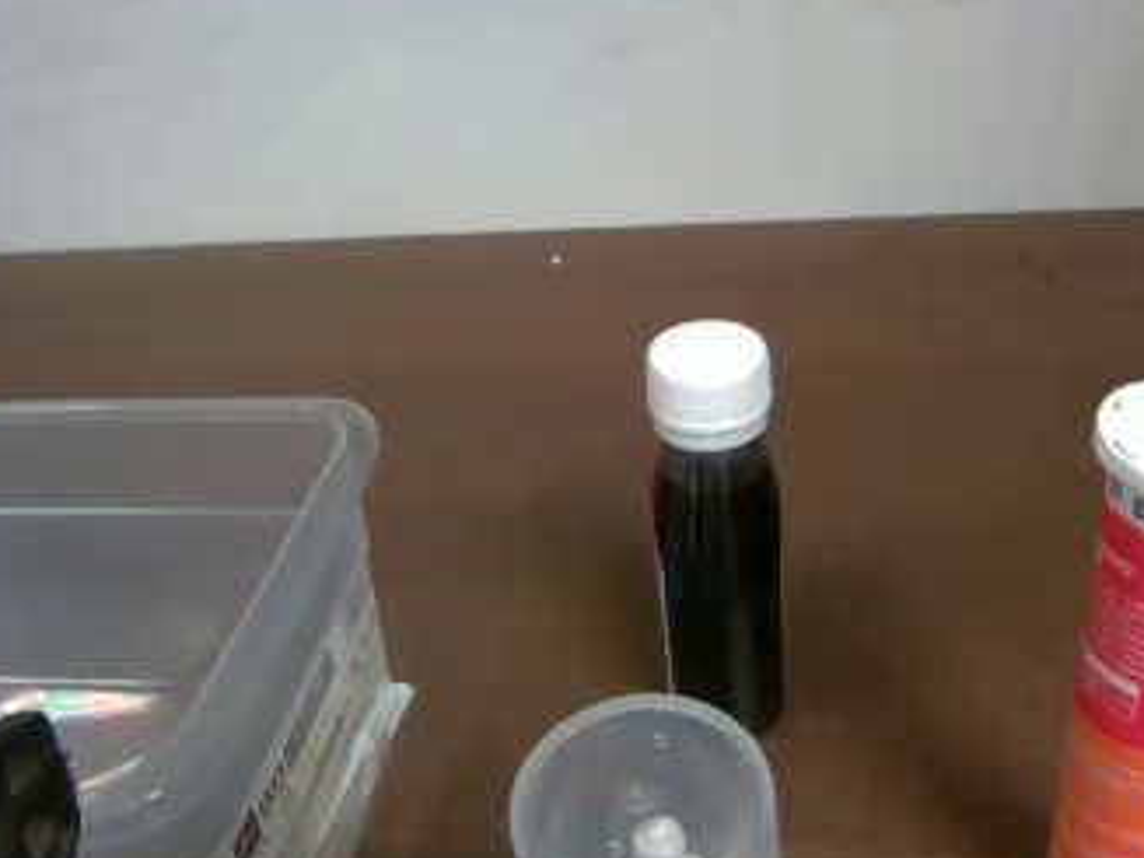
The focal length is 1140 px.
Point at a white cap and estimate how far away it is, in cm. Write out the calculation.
Position in the image: (708, 365)
Opposite edges: (710, 320), (710, 450)
Span in pixels = 450 - 320 = 130 px
True span ≈ 3.2 cm
Distance = focal length · true span / span in pixels = 1140 · 3.2 / 130 = 28.1 cm
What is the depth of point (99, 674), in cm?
34.7
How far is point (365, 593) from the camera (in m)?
0.29
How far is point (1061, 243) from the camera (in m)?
0.56
